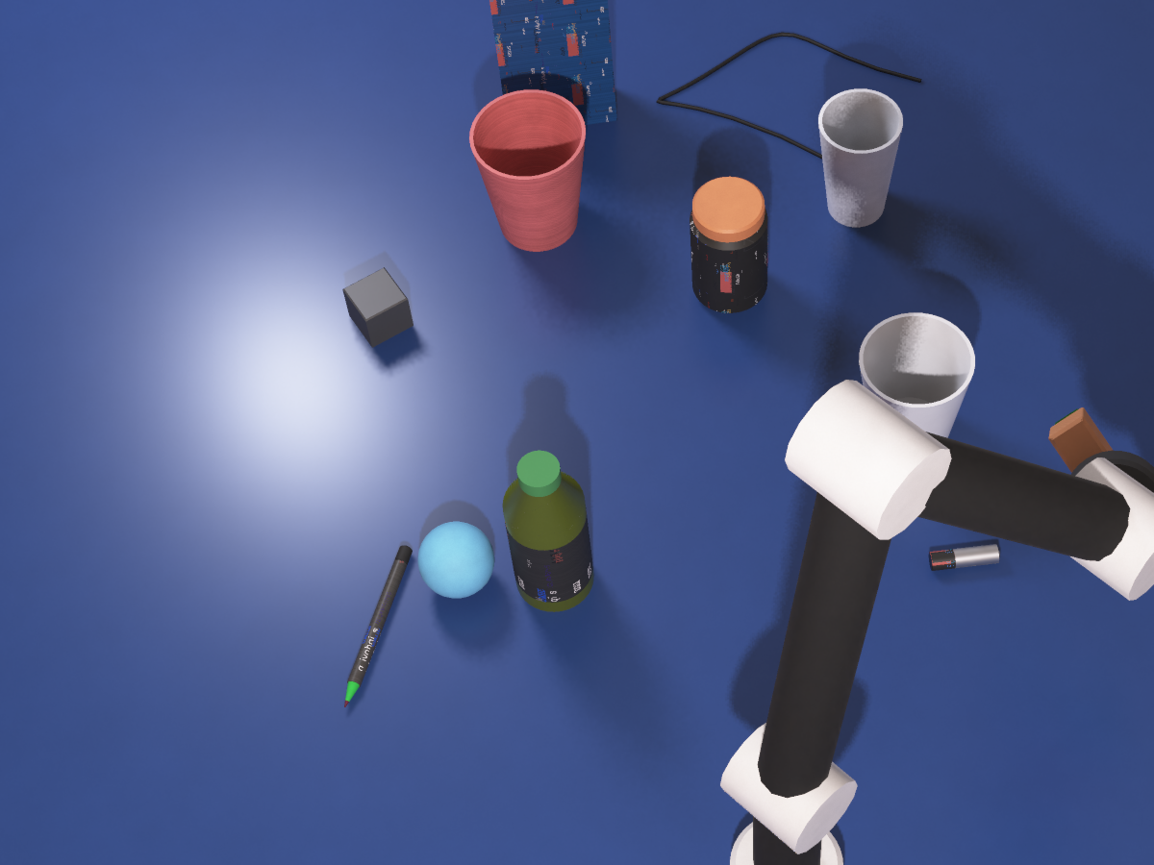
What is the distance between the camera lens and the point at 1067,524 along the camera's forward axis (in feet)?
4.18

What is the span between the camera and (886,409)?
3.874 ft

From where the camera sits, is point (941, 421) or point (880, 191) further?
point (880, 191)

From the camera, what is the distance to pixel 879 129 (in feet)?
6.03

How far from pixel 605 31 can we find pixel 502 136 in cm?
11.9

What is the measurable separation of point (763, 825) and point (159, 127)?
0.88m

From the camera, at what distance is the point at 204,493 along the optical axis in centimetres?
177.9

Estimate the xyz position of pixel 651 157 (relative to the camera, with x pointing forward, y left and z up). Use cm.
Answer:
(193.1, -6.3, 23.1)

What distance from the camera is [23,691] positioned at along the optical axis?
5.565 ft

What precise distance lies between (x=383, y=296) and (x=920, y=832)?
0.60 m

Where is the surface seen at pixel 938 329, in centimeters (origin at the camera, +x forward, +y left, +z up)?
(171.4, -26.9, 7.7)

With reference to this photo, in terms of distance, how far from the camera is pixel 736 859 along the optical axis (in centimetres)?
155.1

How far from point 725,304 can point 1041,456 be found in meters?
0.27

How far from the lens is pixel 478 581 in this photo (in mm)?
1683

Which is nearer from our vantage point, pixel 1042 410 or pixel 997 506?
pixel 997 506

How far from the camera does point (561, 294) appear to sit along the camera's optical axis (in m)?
1.86
